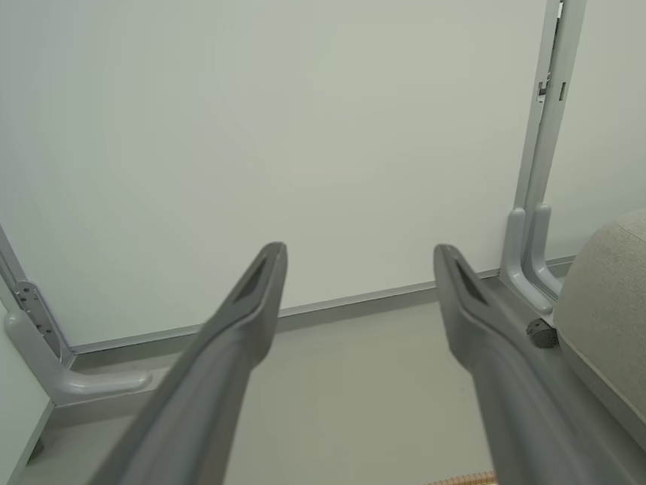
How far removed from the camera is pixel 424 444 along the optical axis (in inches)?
22.71

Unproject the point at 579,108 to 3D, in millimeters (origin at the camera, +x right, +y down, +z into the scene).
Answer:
(508, -265, 683)

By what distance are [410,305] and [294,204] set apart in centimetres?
39.0

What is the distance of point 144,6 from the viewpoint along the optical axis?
496 millimetres

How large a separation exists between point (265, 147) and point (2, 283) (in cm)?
42.8

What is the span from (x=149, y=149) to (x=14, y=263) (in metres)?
0.297

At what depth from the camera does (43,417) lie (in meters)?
0.586

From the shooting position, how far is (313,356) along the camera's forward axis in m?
0.756

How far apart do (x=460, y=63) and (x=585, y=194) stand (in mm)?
446

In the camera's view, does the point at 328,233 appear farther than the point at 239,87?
Yes

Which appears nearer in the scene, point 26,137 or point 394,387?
point 26,137

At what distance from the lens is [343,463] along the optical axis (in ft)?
1.854

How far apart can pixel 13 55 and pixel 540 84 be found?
83.5 centimetres

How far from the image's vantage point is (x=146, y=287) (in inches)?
27.30

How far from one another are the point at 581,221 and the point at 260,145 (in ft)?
2.440

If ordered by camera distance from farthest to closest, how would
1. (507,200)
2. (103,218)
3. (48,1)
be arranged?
(507,200)
(103,218)
(48,1)

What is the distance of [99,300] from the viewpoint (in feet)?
2.256

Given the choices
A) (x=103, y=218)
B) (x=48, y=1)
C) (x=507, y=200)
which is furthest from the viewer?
(x=507, y=200)

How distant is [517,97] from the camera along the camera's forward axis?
0.655m

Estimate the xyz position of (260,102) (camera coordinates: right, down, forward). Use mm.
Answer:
(-96, -219, 581)

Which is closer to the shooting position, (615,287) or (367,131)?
(615,287)

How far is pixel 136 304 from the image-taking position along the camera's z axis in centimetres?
70.6

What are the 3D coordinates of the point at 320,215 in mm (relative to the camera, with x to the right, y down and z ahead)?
(-2, -51, 692)
